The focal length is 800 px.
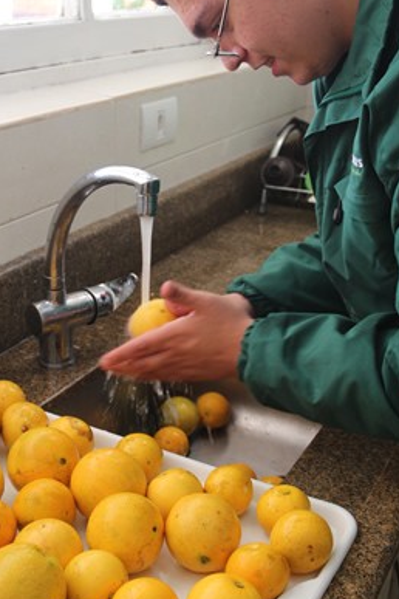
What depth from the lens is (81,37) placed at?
165cm

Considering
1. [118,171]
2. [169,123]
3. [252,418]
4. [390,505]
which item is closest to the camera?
[390,505]

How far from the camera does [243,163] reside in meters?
1.98

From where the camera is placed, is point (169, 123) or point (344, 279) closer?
point (344, 279)

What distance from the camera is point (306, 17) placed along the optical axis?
96 centimetres

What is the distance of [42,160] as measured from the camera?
4.24 ft

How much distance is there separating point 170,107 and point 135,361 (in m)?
0.75

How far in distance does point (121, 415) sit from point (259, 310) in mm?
279

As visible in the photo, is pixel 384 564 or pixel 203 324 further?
pixel 203 324

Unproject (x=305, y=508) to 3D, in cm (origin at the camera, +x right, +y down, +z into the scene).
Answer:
(12, 23, 89)

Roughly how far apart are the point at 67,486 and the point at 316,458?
32 centimetres

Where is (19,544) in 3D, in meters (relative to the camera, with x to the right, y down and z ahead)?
(-0.17, 0.23, 0.75)

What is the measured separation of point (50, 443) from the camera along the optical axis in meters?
0.92

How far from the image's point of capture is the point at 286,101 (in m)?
2.21

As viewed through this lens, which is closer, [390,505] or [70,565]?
[70,565]

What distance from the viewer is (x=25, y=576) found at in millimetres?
714

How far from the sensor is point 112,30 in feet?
5.73

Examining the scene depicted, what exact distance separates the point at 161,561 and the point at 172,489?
76 millimetres

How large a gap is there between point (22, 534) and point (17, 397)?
0.96 ft

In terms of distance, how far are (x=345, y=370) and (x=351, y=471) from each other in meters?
0.18

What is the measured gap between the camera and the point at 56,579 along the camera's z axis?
732 mm

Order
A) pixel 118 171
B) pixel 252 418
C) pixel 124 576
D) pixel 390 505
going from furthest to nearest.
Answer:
pixel 252 418 → pixel 118 171 → pixel 390 505 → pixel 124 576

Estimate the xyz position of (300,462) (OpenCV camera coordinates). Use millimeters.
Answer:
(127, 204, 1017)
